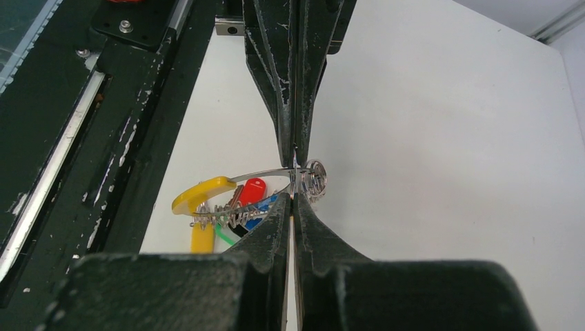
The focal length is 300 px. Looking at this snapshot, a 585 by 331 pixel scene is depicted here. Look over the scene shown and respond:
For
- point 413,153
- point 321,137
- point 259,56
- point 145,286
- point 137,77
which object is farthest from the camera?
point 413,153

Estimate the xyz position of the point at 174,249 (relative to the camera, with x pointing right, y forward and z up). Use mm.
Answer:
(-116, 285, -81)

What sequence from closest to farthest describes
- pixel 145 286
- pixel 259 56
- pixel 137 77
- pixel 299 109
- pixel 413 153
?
pixel 145 286, pixel 299 109, pixel 259 56, pixel 137 77, pixel 413 153

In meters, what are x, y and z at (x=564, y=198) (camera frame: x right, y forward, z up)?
(0.456, 0.497, -0.055)

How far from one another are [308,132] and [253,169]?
19.6 cm

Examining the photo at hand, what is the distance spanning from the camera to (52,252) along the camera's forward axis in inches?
9.92

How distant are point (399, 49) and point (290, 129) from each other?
0.415 meters

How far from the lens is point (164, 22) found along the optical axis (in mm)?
352

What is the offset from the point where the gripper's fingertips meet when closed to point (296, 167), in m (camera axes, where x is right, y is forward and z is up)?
(0.002, 0.004, 0.016)

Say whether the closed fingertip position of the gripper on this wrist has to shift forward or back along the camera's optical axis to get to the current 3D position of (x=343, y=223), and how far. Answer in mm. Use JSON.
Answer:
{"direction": "forward", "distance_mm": 202}

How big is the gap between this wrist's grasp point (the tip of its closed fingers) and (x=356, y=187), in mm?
237

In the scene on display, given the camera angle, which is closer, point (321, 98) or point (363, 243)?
point (363, 243)

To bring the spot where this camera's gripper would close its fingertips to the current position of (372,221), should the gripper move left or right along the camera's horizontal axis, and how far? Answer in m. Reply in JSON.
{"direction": "right", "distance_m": 0.098}

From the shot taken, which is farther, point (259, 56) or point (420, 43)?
point (420, 43)

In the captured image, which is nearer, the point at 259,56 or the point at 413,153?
the point at 259,56

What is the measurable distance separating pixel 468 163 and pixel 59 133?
51.9 centimetres

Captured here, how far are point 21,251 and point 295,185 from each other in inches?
10.07

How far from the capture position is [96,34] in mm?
323

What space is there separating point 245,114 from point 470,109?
37.9 centimetres

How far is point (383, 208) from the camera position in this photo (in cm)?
37.6

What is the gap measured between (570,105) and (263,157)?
0.654m

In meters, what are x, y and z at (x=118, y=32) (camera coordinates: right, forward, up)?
(-0.198, 0.329, 0.149)

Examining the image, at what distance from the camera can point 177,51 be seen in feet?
1.181

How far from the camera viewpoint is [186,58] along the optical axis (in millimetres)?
361

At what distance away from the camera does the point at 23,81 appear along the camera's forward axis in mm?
284

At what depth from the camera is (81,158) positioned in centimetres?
28.2

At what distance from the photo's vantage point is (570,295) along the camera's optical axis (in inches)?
16.91
